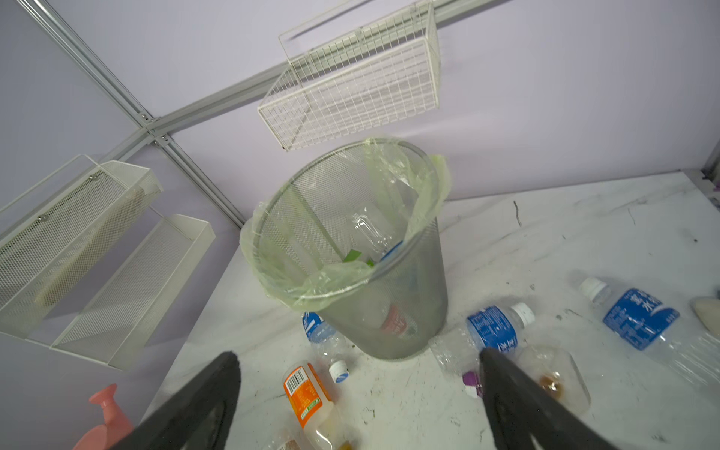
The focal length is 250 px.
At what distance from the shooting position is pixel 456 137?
0.55m

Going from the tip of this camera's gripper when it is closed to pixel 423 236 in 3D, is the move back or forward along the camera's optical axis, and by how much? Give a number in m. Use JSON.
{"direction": "forward", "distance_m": 0.169}

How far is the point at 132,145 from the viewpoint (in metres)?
0.65

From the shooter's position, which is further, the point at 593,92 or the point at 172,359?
the point at 172,359

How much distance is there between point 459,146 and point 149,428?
0.60m

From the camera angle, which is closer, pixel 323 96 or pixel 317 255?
pixel 317 255

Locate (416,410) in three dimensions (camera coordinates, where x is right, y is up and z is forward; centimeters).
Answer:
(9.4, -28.4, 39.8)

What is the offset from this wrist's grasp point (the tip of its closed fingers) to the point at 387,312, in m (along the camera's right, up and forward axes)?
(0.040, -0.060, 0.221)

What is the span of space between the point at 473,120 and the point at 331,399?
56.7 cm

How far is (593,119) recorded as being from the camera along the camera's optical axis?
0.46 metres

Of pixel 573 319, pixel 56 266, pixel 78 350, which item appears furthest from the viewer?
pixel 78 350

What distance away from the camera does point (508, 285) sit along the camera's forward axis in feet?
1.52

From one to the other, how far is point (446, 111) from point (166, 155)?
76.1cm

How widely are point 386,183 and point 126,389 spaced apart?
0.75 metres

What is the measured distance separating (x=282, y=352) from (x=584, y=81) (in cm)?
74.4

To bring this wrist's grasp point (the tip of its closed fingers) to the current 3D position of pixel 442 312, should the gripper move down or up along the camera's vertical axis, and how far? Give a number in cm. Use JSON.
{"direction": "down", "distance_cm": 10.1}

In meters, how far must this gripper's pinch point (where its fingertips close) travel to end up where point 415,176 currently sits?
0.30

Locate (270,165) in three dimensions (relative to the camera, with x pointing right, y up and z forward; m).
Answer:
(-0.243, 0.137, 0.718)

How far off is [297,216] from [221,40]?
1.207 feet

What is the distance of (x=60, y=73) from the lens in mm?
555

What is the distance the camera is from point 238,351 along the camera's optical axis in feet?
1.96

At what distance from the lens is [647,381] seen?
326 mm

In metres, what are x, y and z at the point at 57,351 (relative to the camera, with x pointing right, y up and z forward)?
(-0.557, -0.234, 0.473)

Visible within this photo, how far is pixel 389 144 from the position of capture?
0.38m

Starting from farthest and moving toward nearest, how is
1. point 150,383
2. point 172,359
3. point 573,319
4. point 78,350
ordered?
point 172,359 > point 150,383 > point 78,350 > point 573,319

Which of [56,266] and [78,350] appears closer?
[56,266]

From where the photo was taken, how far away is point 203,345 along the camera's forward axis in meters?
0.65
